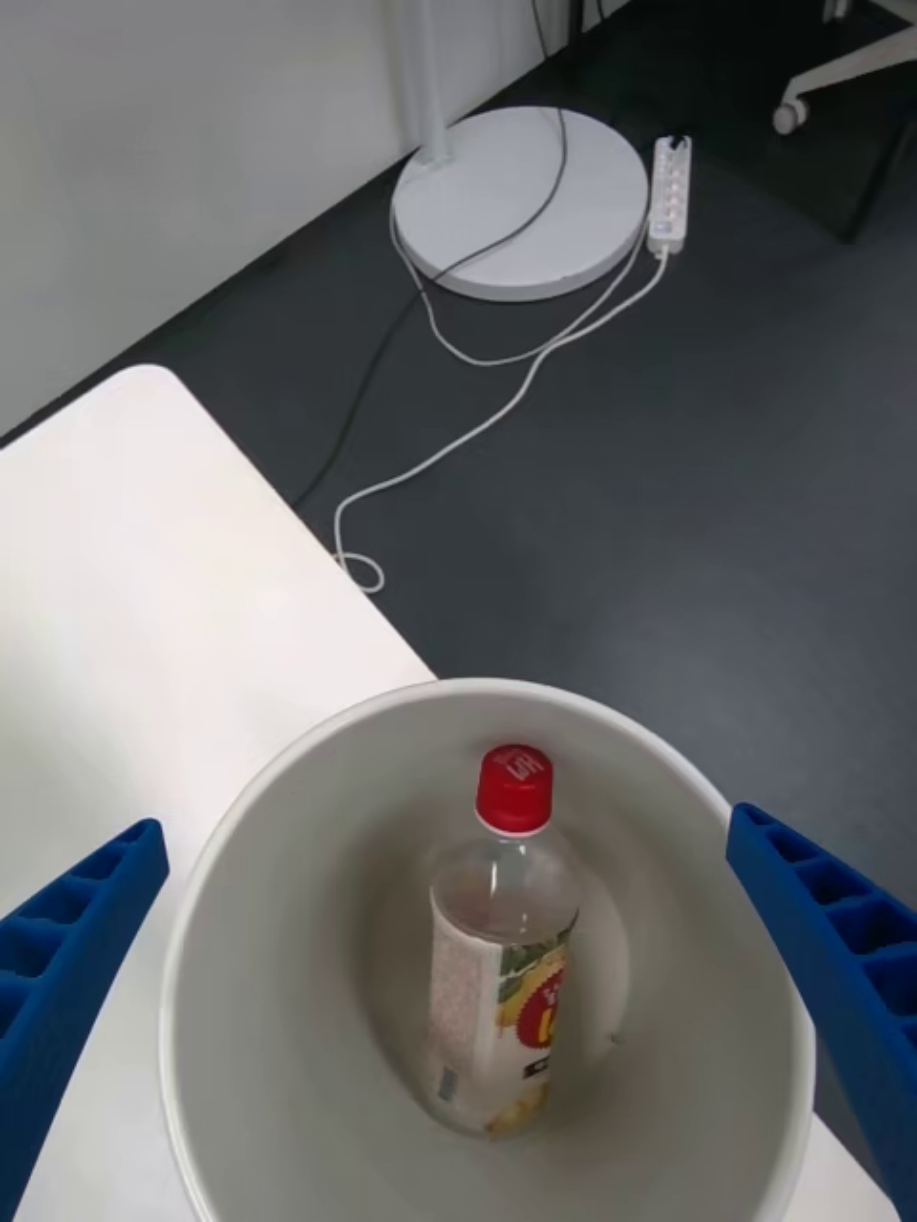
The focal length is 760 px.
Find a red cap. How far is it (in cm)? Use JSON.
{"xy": [516, 791], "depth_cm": 30.6}
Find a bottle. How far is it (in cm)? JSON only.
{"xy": [505, 913], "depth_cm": 31.8}
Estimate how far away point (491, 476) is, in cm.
145.9
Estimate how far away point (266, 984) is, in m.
0.311
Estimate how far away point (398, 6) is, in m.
1.583
